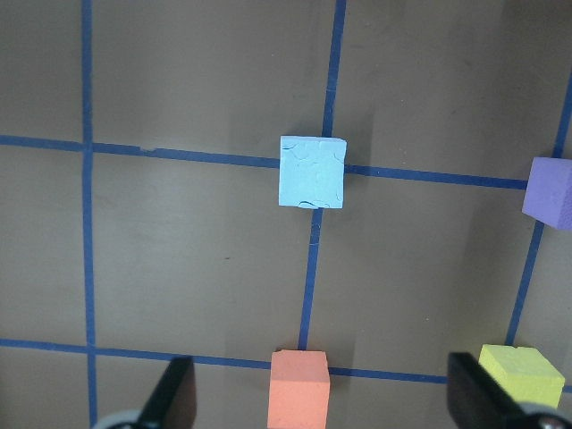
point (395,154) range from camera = 43 cm
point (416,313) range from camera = 47 cm
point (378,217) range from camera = 44 cm
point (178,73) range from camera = 41 cm
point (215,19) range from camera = 40 cm
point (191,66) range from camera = 41 cm
